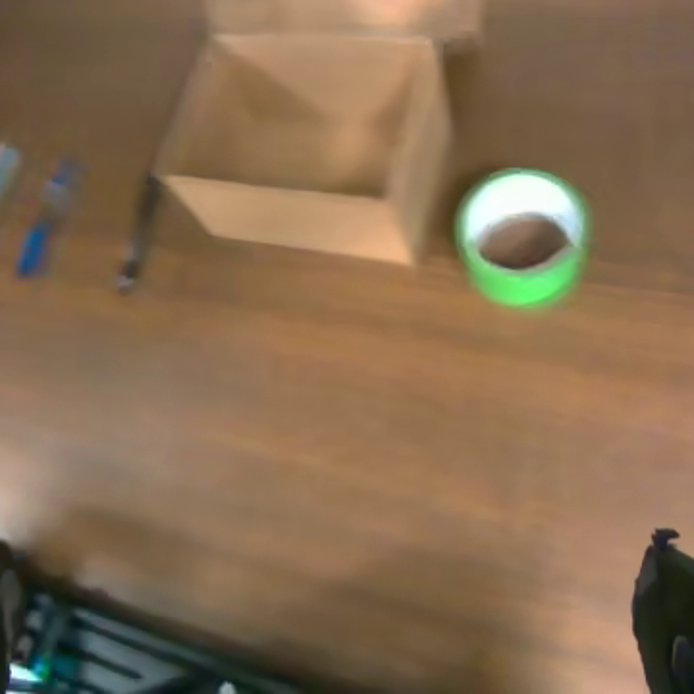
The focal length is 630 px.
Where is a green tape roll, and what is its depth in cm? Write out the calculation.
Position in the image: (525, 193)
Edges: (523, 170), (523, 305)
Size in the image = 305 - 170 = 135 px
Actual size ≈ 10.0 cm
Depth = focal length × actual size / size in the image = 630 × 10.0 / 135 = 46.7 cm
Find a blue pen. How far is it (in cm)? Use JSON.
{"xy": [58, 184], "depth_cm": 67.5}
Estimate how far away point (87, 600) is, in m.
0.51
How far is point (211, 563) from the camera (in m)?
0.49
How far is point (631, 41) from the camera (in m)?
0.54
